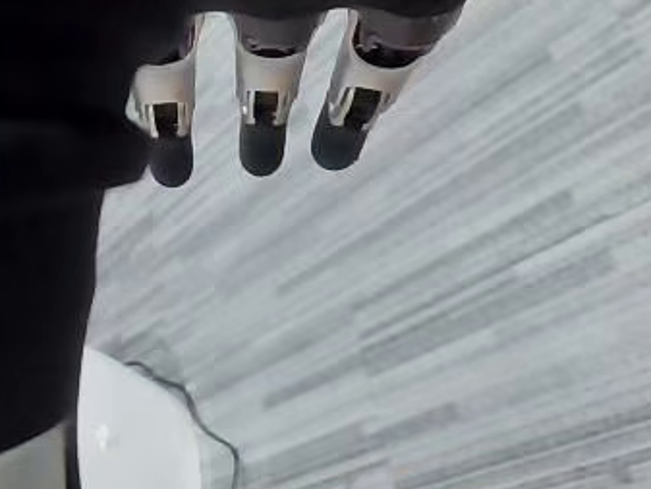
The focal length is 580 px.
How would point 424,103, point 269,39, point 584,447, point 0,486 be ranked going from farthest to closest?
point 424,103, point 584,447, point 269,39, point 0,486

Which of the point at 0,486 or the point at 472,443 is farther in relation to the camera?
the point at 472,443

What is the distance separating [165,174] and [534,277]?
72.6cm

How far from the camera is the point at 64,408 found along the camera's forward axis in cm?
6.2

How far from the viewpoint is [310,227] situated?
107.6 cm

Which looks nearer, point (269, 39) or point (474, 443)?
point (269, 39)

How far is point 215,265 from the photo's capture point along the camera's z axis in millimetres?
1210

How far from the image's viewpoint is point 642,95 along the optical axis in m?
0.824

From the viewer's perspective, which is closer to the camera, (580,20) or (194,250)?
(580,20)

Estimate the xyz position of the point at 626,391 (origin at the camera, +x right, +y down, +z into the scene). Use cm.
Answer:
(31.3, 15.9, 69.6)

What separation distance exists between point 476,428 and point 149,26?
77.2 centimetres

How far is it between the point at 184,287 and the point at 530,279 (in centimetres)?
71.2

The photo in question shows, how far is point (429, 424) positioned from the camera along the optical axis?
800 millimetres

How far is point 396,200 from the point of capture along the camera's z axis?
3.210ft

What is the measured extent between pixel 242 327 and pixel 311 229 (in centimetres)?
22.4

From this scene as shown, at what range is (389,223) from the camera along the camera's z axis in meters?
0.968

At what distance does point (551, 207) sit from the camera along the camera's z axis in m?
0.829

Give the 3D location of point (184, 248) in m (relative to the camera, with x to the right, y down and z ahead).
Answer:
(-0.321, 0.007, 1.305)

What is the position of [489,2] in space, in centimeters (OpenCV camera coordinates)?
(25.0, -38.1, 102.8)

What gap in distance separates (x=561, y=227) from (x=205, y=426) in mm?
655

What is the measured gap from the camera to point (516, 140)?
35.30 inches

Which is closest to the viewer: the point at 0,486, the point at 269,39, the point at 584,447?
the point at 0,486

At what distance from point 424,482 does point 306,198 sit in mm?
543
